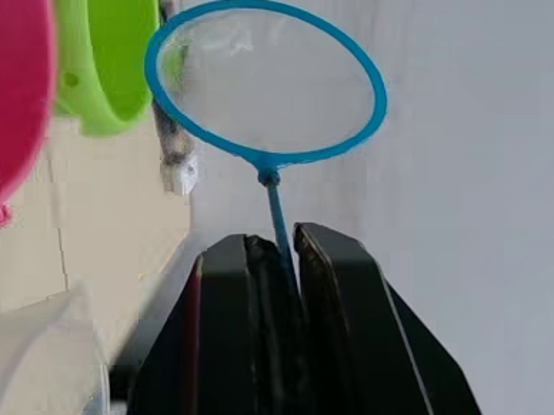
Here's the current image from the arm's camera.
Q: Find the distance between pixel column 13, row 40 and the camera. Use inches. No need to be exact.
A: 7 inches.
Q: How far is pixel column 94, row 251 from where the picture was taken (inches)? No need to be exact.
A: 19 inches.
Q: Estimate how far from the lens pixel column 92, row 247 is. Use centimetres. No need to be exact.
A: 47 centimetres.
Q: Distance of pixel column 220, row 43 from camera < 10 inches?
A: Yes.
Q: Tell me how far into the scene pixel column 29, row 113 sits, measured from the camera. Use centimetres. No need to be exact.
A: 18 centimetres.
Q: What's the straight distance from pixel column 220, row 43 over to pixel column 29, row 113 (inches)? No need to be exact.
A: 3 inches.
